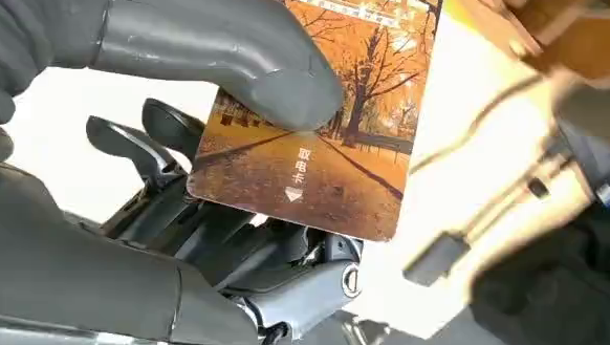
the surface at (429, 309) vs the hotel key card at (346, 162), which is further away
the surface at (429, 309)
Of the surface at (364, 171) and the surface at (467, 65), is the latter farther from the camera? Return a boolean.
true
So how far is the hotel key card at (346, 162) from the surface at (575, 272)?
491 mm
For this image, is the surface at (575, 272) less than 900 mm away from the camera? Return a boolean.
true
Tell me the distance between the camera and the surface at (570, 215).
561 mm
which one closer to camera, the surface at (505, 67) or the surface at (588, 72)?
the surface at (588, 72)
Estimate the real-world distance between the surface at (467, 65) and the surface at (570, 215).
340 mm
